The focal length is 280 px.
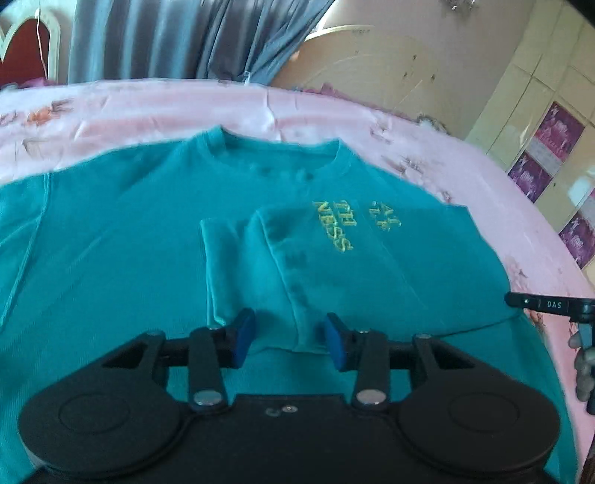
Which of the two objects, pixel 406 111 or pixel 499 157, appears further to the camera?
pixel 499 157

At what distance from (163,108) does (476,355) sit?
0.43 m

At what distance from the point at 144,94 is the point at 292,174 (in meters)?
0.25

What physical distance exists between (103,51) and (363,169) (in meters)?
1.42

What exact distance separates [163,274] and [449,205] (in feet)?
1.26

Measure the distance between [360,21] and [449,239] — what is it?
5.407 feet

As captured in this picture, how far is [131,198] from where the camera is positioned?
0.18 m

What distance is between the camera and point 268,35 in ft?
3.77

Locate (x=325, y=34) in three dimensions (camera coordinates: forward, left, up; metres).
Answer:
(1.214, -0.199, 1.248)

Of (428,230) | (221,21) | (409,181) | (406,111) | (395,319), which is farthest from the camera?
(406,111)

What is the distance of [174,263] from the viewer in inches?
6.34

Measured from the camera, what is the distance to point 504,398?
0.05 meters

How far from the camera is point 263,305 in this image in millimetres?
162

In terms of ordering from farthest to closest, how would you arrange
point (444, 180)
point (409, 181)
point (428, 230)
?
1. point (444, 180)
2. point (409, 181)
3. point (428, 230)

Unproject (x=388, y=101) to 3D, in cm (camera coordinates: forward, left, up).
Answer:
(169.5, -70.5, 108.8)

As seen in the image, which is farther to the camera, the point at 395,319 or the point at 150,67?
the point at 150,67

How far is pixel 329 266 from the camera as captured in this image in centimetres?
20.1

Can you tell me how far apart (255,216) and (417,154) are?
0.43 m

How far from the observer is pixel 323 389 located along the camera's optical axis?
0.14 meters

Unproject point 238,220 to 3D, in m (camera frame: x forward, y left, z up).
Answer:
(0.204, 0.039, 0.024)

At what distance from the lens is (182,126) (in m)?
0.28

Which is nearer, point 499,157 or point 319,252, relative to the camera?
point 319,252

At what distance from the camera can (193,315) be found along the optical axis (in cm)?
14.3
